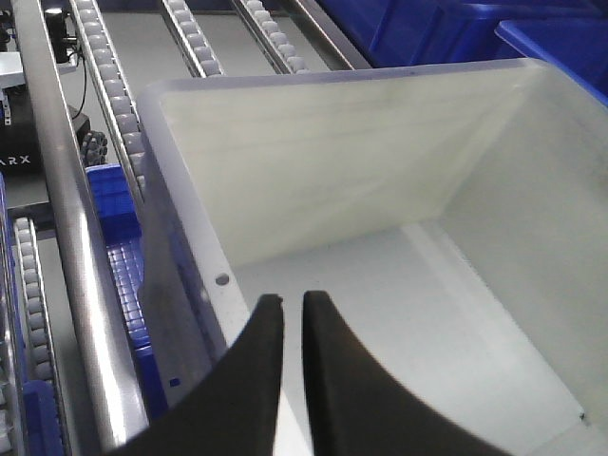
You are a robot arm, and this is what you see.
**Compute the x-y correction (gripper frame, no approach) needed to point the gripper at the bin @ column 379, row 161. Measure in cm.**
It's 8.5 cm to the right and 4.7 cm down.

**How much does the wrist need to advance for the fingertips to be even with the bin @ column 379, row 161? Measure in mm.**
Around 313 mm forward.

